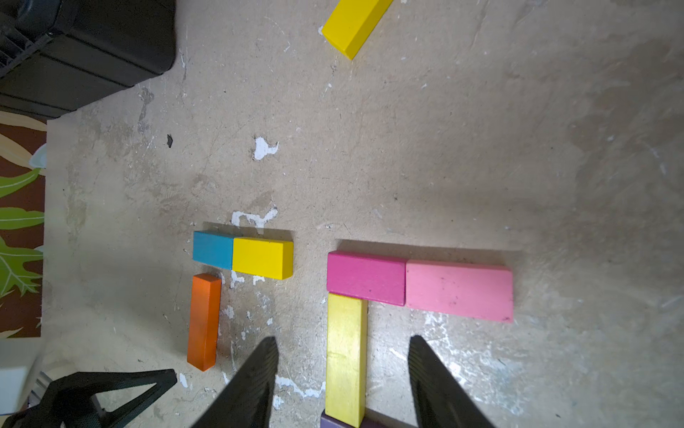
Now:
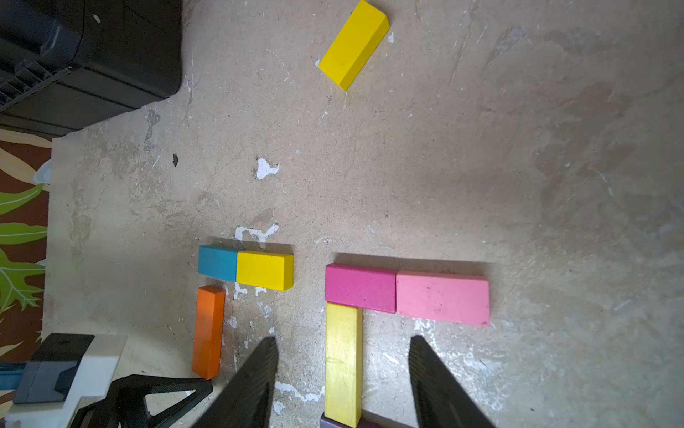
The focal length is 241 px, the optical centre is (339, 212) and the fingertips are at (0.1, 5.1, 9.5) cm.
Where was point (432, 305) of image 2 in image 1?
[446, 297]
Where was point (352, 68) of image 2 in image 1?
[359, 33]
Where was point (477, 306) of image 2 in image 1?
[497, 300]
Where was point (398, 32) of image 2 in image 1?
out of view
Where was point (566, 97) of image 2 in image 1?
[612, 58]
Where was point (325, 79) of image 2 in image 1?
[329, 48]
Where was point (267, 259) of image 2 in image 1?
[265, 246]
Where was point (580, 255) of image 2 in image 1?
[621, 243]
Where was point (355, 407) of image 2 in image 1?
[358, 405]
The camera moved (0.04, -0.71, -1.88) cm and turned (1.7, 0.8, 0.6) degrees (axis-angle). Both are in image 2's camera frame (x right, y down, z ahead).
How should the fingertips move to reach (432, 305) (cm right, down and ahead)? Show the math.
In image 1: (446, 297)
Lens distortion: small
Corrected for the turn = (446, 297) rotated by (-1.7, -0.8, -0.6) degrees = (444, 303)
Disparity in x = 444 - 432 = 12 px
Pixels from centre = 444 - 339 = 105 px
Depth = (focal length * move right - pixels from centre * move ahead) / disparity = (241 * 0.04 - 105 * (-1.88)) / 12 = (9.64 - (-197.4)) / 12 = 207.04 / 12 = 17.3 cm
Right of the camera ≈ 6.6 cm
Down from the camera ≈ 6.2 cm
Offset = (right, down, depth) - fingertips = (6.6, 6.2, 17.3) - (0.1, 5.1, 9.5) = (6.5, 1.1, 7.8) cm
Between the fingers? no
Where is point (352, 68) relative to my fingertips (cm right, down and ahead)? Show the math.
In image 1: (359, 33)
Lens distortion: small
Corrected for the turn = (359, 33) rotated by (-1.7, -0.8, -0.6) degrees = (353, 44)
Disparity in y = 44 - 68 = -24 px
Pixels from centre = 44 - 212 = -168 px
Depth = (focal length * move down - pixels from centre * move ahead) / disparity = (241 * (-0.71) - (-168) * (-1.88)) / (-24) = (-171.11 - 315.84) / (-24) = -486.95 / (-24) = 20.3 cm
Right of the camera ≈ 1.1 cm
Down from the camera ≈ -11.3 cm
Offset = (right, down, depth) - fingertips = (1.1, -11.3, 20.3) - (0.1, 5.1, 9.5) = (1.0, -16.4, 10.8) cm
Between the fingers? no
